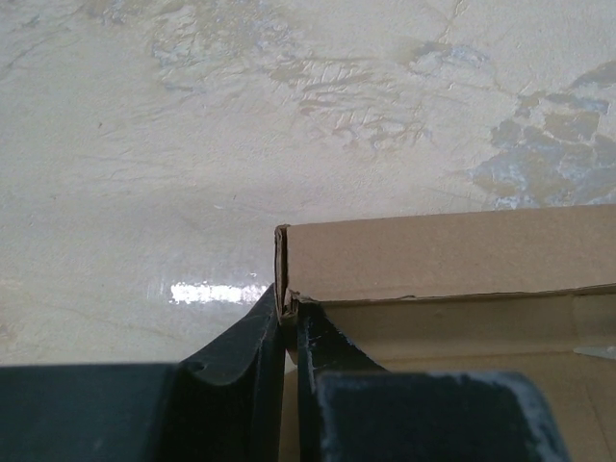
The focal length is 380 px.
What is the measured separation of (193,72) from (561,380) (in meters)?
0.250

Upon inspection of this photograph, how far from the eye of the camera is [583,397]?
163mm

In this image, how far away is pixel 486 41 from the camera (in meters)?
0.220

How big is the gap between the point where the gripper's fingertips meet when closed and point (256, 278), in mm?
41

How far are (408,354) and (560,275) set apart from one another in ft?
0.292

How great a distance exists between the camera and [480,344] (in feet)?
0.558

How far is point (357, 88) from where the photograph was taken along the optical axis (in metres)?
0.214

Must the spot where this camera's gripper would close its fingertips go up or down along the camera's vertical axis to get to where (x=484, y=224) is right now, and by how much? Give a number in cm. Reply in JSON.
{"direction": "up", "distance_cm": 2.7}

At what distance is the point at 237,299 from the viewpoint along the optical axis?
182 mm

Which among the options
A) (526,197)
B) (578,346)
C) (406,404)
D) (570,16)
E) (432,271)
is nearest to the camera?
(406,404)

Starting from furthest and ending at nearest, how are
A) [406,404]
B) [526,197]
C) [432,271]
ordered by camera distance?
[526,197], [432,271], [406,404]

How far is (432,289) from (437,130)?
13.5 centimetres

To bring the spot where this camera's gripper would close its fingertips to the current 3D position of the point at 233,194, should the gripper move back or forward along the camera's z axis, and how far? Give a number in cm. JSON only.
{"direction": "forward", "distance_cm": 5.0}

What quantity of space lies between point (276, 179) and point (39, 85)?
0.161 metres

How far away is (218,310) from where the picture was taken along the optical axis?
180mm

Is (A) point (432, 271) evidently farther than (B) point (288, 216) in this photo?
No

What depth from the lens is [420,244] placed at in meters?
0.101

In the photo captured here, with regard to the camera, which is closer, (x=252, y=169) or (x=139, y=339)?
(x=139, y=339)

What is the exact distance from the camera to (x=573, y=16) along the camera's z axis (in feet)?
0.731

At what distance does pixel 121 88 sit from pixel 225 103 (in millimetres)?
65

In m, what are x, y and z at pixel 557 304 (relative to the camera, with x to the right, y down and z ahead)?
(0.110, 0.032, 0.168)

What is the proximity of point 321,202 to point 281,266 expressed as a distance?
98 millimetres

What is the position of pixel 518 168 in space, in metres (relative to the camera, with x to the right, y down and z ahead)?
(0.107, -0.034, 0.195)

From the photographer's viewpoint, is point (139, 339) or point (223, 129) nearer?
point (139, 339)

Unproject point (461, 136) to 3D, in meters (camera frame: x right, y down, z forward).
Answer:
(0.080, -0.053, 0.202)

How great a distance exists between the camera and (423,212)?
0.625 feet

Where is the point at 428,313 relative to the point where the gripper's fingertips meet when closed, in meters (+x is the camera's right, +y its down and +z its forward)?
(0.061, 0.012, 0.024)
